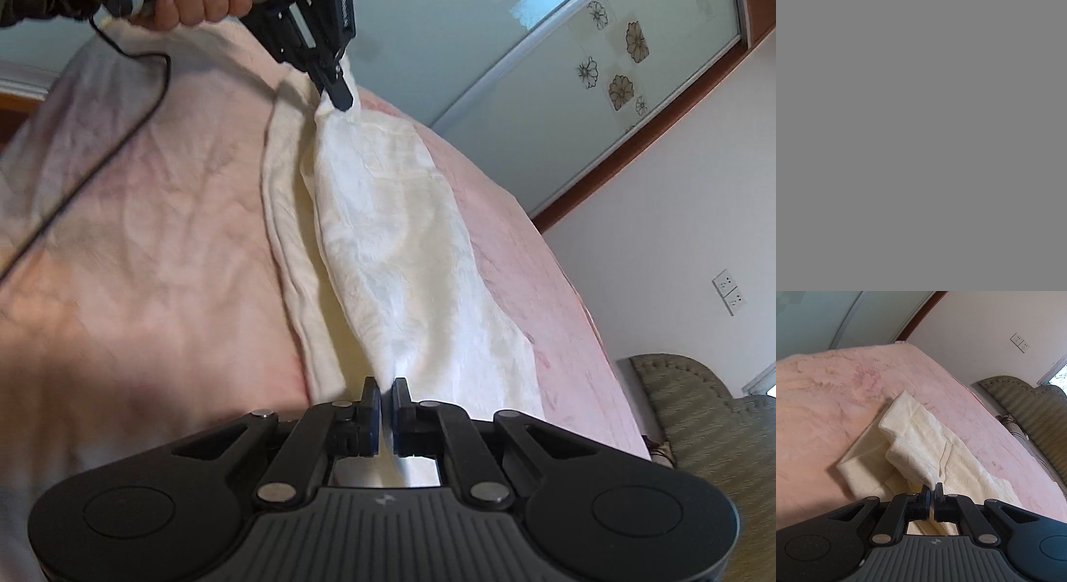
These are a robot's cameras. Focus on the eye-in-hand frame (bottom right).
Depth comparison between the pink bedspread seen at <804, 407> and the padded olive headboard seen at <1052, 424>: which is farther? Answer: padded olive headboard
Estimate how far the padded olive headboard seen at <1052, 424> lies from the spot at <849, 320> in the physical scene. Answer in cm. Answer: 173.3
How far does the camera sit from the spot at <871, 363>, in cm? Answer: 31.1
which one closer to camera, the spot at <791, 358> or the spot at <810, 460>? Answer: spot at <810, 460>
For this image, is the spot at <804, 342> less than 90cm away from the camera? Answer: yep
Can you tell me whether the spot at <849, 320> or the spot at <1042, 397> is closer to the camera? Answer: spot at <849, 320>
